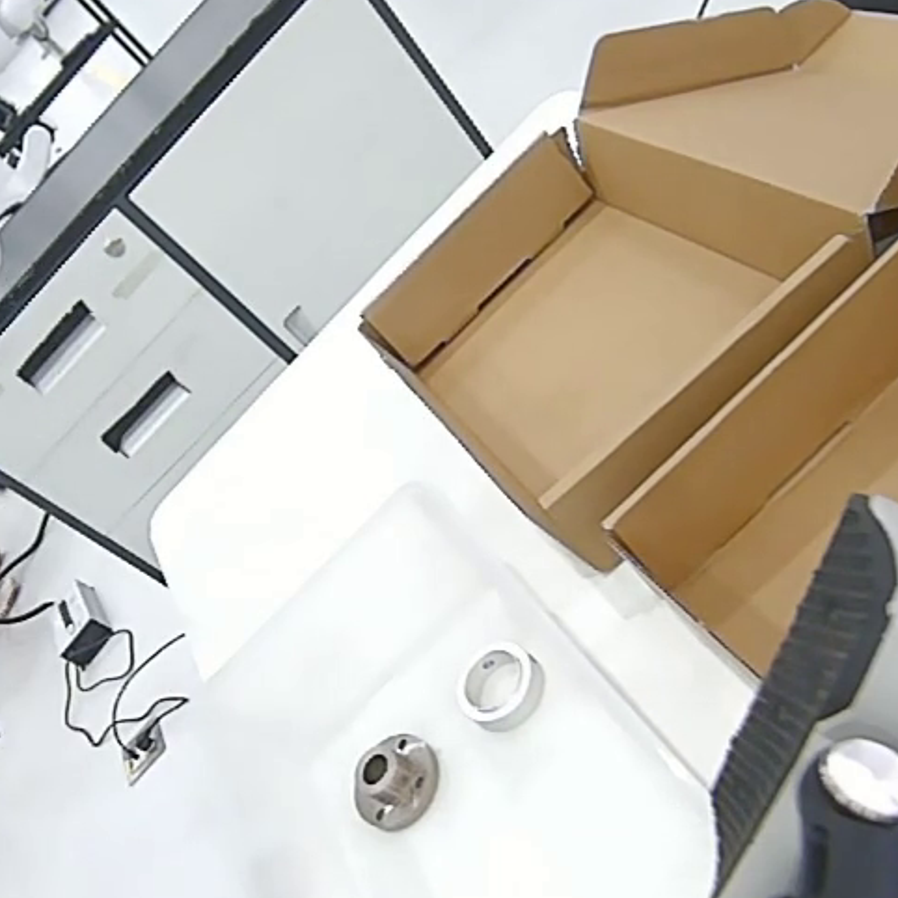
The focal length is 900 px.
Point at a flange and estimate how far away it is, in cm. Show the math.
Pixel: (397, 775)
Edge pixels: (396, 734), (396, 829)
Span in pixels = 829 - 734 = 95 px
Physical span: about 5.2 cm
Distance from the camera = focal length * physical span / span in pixels = 900 * 5.2 / 95 = 49.3 cm
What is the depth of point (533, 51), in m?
2.583
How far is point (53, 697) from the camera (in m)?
2.463
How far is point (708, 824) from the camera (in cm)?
39.9
